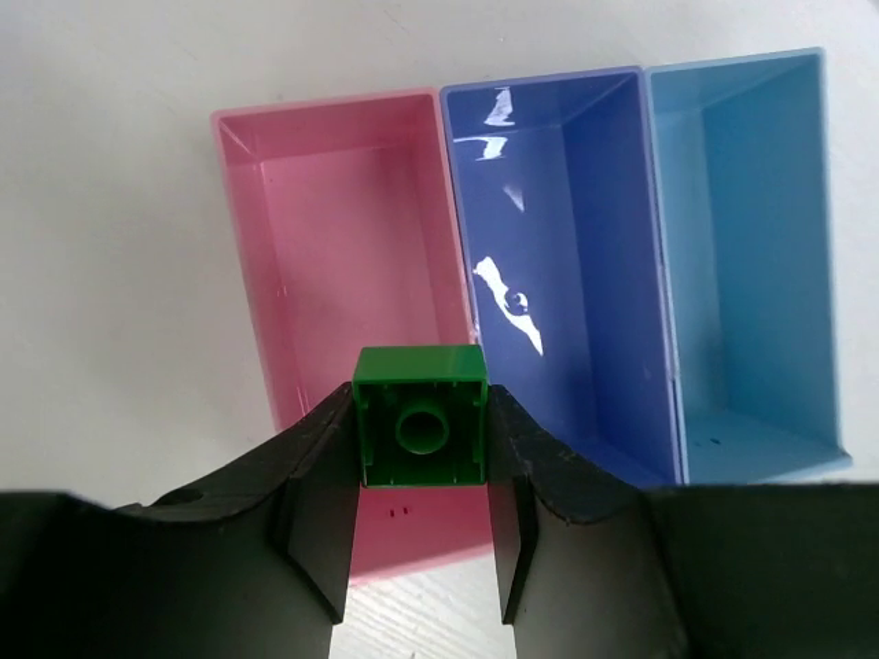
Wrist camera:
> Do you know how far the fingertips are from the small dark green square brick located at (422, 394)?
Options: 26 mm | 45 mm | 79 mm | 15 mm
15 mm
